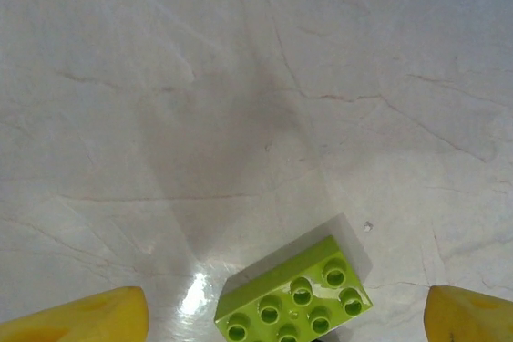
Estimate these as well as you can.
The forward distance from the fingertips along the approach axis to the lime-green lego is 4.6 cm.
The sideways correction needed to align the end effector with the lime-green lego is 1.0 cm right.
